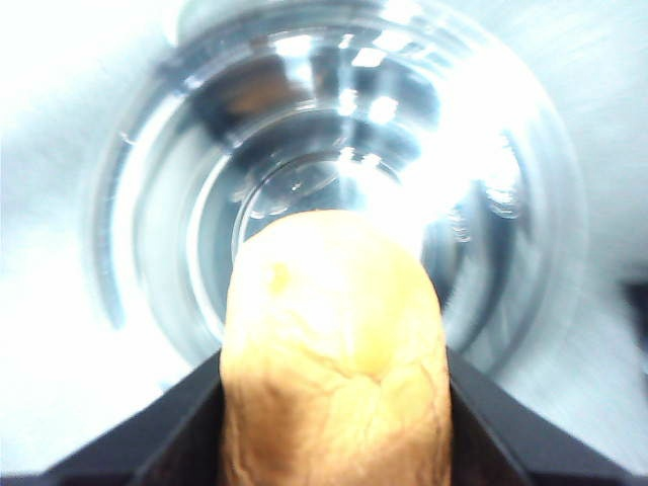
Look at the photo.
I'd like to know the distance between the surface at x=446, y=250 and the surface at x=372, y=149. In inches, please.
About 3.6 inches.
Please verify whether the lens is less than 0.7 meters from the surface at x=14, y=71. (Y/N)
Y.
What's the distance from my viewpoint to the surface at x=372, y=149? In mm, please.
About 333 millimeters.
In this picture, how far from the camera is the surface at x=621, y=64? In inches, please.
About 14.0 inches.
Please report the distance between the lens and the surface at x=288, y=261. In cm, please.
About 9.0 centimeters.
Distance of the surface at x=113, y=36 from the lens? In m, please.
About 0.379 meters.
